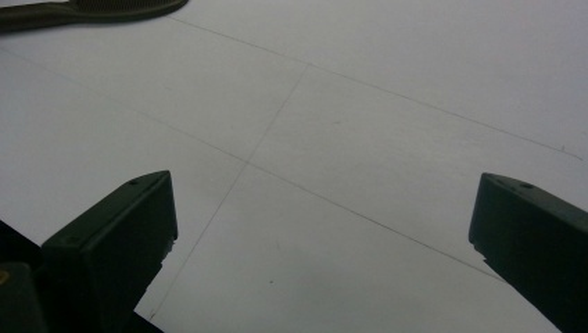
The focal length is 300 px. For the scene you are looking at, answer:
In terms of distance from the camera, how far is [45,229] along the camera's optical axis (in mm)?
197

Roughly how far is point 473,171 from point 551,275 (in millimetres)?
138

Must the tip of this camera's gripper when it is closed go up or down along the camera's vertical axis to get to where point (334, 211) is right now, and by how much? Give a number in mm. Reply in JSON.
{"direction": "down", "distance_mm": 21}

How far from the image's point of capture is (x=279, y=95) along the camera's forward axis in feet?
0.738

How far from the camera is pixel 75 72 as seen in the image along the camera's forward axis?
0.252 metres

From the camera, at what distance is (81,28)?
0.895 feet

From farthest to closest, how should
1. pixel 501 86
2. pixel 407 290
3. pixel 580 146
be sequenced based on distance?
pixel 501 86
pixel 580 146
pixel 407 290

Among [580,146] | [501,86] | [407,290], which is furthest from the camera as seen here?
[501,86]

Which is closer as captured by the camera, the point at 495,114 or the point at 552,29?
the point at 495,114

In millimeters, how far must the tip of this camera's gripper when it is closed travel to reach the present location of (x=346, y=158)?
92

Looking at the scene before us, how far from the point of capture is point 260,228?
18.6cm

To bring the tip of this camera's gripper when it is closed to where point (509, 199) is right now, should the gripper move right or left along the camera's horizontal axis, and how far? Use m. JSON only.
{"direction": "right", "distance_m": 0.046}

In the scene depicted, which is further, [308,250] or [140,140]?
[140,140]

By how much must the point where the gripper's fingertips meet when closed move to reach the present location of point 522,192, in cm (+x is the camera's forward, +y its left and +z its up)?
(-3.7, -4.9, 0.0)

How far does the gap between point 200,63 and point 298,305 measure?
19.5 cm

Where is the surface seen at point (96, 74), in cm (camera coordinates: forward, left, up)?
(24.9, 16.4, 7.6)

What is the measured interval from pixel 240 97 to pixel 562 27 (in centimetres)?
25.0

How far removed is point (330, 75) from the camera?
0.748 feet

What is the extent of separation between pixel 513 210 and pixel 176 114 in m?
0.213

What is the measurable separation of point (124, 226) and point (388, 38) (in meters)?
0.235

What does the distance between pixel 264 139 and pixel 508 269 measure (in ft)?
0.525

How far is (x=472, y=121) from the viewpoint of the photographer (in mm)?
203

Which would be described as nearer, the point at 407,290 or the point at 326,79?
the point at 407,290

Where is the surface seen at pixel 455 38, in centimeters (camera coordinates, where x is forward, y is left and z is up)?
(23.3, -12.6, 10.0)

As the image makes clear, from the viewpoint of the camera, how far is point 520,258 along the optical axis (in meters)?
0.073

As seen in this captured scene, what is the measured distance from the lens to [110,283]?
0.063m

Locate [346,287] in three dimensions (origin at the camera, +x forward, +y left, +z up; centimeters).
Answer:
(16.8, -2.9, -6.8)
